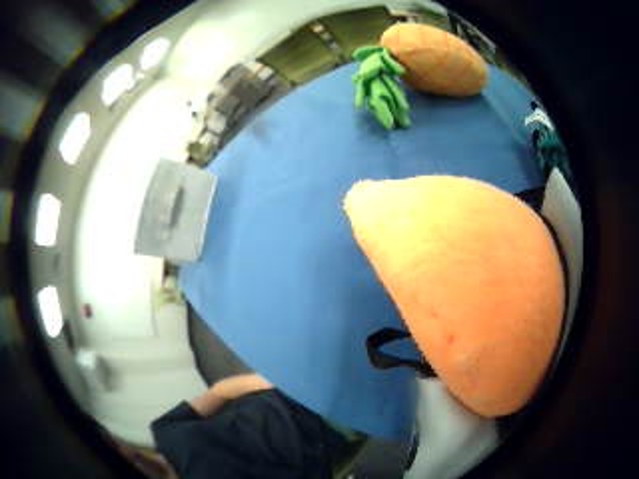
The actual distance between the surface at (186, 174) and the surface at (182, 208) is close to 76 millimeters.
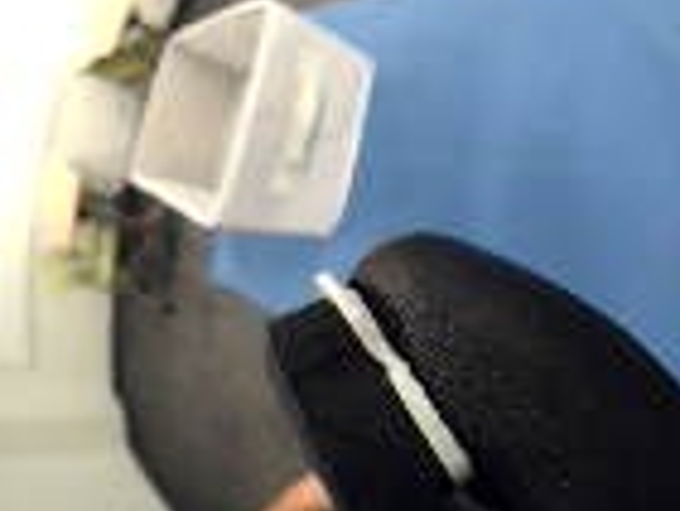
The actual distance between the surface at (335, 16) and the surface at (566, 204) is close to 410 millimeters.
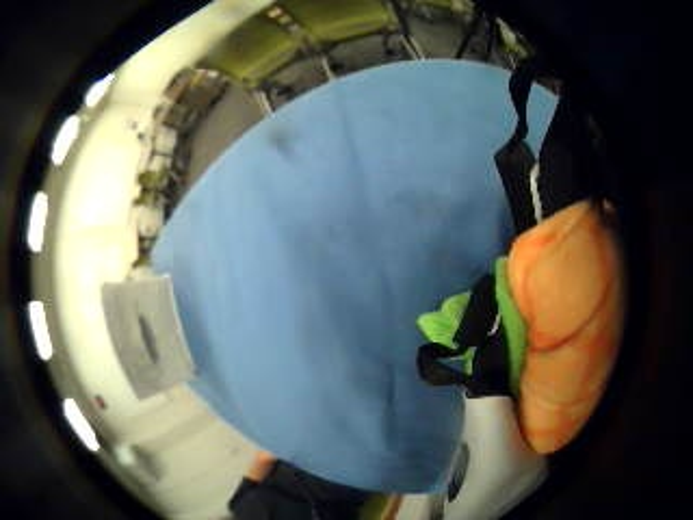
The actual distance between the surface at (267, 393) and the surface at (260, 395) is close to 18 millimeters.
